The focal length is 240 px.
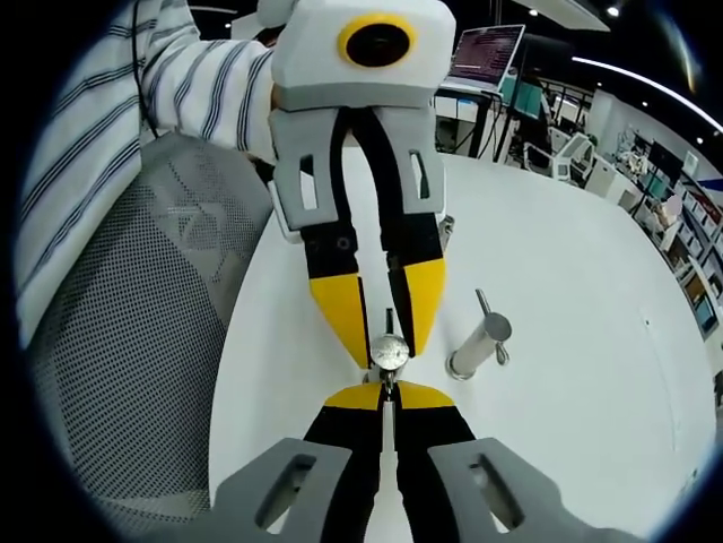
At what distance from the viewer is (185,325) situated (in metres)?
0.157

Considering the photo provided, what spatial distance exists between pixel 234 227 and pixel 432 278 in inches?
9.33

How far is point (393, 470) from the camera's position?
11.7 centimetres

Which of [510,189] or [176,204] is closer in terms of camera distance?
[176,204]

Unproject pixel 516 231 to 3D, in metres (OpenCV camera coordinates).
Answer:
(0.201, -0.065, 0.299)

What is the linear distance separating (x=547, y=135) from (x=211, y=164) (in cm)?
226.2

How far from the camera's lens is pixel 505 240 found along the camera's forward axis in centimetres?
28.1

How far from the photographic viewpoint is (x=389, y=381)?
0.364ft

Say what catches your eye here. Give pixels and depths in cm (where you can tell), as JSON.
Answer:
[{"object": "cotter pin", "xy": [390, 382]}, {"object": "upright metal pin", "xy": [390, 353], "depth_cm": 10.9}]

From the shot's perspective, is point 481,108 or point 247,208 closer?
point 247,208

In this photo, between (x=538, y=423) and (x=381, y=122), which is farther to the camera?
(x=538, y=423)

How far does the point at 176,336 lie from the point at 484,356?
23.6 cm

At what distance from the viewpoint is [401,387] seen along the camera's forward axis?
0.102 metres

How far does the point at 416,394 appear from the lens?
9.4cm

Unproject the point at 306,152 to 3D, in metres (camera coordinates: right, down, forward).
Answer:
(-0.031, -0.054, 0.091)

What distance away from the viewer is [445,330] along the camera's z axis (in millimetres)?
190

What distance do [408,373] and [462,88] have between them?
58.3cm

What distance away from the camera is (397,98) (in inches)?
3.54
